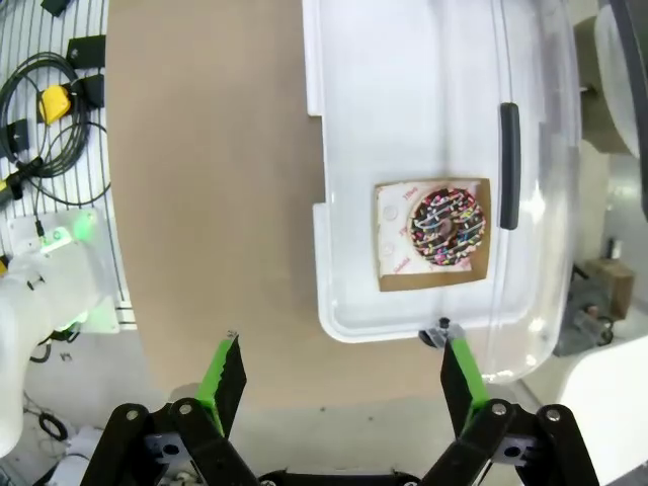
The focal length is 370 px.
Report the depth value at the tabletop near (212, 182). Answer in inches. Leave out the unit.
16.4

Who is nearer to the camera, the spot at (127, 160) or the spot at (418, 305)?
spot at (127, 160)

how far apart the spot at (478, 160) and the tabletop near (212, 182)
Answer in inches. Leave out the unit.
12.8

